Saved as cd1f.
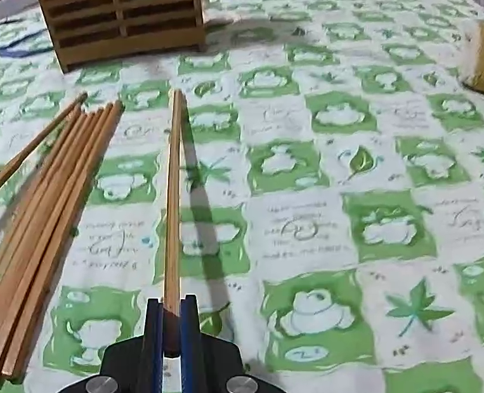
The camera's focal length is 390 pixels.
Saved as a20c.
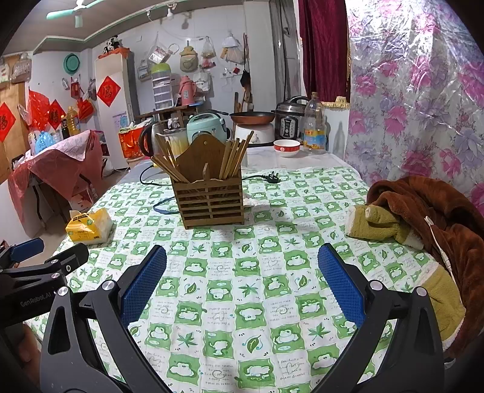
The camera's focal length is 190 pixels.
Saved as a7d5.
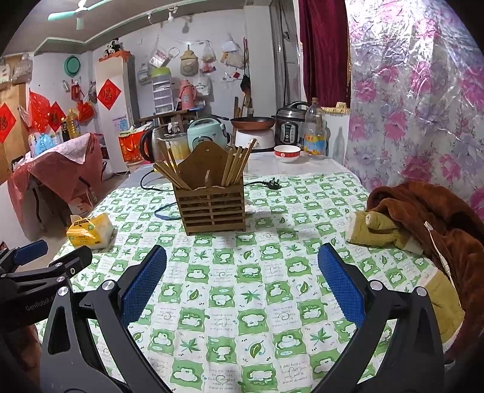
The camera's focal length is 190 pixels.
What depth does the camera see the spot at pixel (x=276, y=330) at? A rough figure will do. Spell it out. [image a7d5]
Twenty-one centimetres
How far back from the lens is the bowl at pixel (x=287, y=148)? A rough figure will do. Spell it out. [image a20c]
Seventy-six centimetres
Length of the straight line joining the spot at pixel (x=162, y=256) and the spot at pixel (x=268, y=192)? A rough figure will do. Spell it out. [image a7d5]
Forty-eight centimetres
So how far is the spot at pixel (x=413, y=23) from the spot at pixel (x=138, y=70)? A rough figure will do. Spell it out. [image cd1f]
Thirty-one centimetres
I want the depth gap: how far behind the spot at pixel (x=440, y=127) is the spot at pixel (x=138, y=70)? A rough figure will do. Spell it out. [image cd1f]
Eight centimetres
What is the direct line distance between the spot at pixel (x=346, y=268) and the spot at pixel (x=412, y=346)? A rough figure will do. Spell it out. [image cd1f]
Five centimetres
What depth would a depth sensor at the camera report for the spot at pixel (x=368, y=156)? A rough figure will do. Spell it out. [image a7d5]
Sixty-one centimetres
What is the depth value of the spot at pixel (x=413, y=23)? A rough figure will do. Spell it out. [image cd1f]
Thirty-eight centimetres
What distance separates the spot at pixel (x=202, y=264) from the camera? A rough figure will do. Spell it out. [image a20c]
Thirty-three centimetres
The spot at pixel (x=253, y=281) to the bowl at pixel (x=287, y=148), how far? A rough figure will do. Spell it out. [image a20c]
Sixty centimetres
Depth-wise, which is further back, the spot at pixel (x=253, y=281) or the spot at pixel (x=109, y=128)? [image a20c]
The spot at pixel (x=109, y=128)
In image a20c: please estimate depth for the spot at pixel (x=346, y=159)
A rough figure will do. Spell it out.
Seventy-four centimetres
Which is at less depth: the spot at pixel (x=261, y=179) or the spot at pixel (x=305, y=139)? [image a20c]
The spot at pixel (x=261, y=179)
